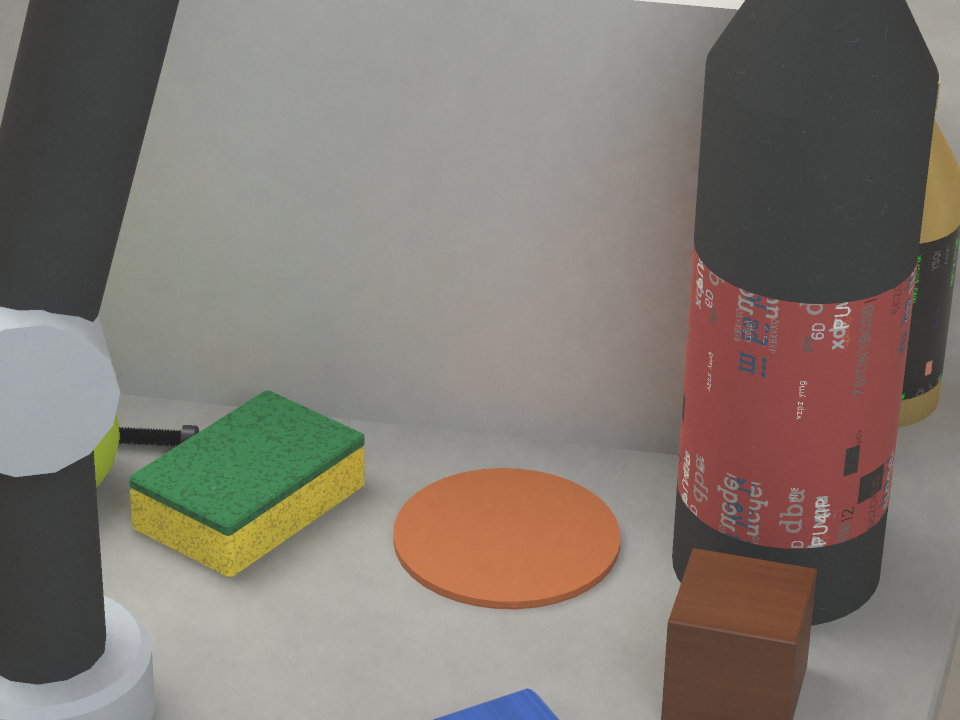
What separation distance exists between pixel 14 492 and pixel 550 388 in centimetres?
31.2

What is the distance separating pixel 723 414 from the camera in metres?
1.093

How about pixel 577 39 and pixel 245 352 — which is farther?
pixel 245 352

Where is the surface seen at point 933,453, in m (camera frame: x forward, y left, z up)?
(1.243, -0.204, -0.042)

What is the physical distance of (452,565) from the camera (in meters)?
1.159

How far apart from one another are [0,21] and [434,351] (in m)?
0.237

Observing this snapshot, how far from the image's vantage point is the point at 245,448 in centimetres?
118.6

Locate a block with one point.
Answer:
(737,639)

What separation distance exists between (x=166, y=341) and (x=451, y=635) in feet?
0.717

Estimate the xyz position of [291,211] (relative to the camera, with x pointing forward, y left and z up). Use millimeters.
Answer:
(1205, 82, 65)

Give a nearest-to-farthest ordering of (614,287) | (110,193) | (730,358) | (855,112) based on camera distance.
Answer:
(110,193), (855,112), (730,358), (614,287)

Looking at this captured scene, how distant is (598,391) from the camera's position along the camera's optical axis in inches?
48.32

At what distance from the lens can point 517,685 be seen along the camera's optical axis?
3.605 feet

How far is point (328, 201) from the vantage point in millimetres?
1199

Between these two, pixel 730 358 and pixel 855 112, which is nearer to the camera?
pixel 855 112

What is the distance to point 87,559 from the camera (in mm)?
1024

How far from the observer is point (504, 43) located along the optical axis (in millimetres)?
1145

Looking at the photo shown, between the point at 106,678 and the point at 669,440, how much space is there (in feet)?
1.010

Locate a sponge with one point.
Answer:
[247,482]
